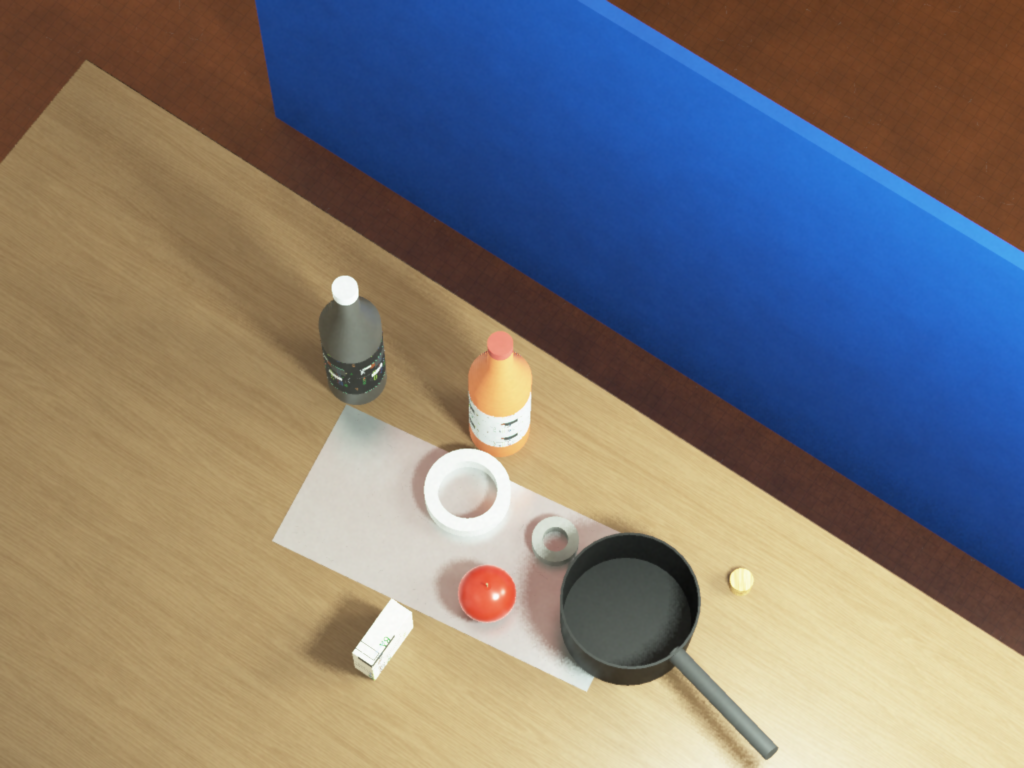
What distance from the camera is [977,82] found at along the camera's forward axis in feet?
14.246

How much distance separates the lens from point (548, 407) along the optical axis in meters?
3.324

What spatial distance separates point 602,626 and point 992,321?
0.636 m

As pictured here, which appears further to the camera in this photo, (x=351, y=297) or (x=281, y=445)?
(x=281, y=445)

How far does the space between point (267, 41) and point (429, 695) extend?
128.0cm

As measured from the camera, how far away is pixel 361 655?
10.282 ft

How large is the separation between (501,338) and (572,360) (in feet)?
3.736

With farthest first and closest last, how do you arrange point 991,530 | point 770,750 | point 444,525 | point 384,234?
point 384,234 → point 991,530 → point 444,525 → point 770,750

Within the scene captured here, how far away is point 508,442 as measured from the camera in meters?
3.252

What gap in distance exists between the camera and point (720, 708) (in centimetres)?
308.1

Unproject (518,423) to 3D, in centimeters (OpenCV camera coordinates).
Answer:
(0.8, 4.8, 320.3)

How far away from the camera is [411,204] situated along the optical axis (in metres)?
4.258

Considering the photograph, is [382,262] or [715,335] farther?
[715,335]

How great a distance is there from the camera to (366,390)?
3.280 metres

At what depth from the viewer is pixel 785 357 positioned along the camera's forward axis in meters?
3.843

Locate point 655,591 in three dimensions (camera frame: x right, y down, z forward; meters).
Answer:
(0.178, 0.257, 3.236)

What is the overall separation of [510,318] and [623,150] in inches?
26.32

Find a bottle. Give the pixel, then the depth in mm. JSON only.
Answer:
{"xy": [352, 345], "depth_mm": 3139}
